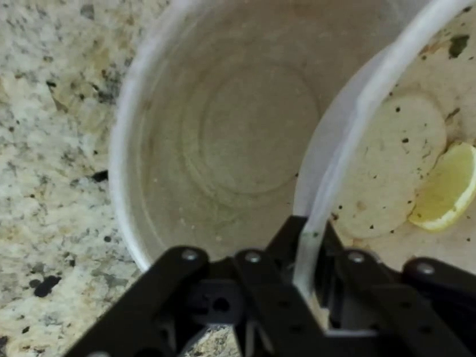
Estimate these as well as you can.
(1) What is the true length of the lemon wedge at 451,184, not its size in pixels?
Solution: 54 millimetres
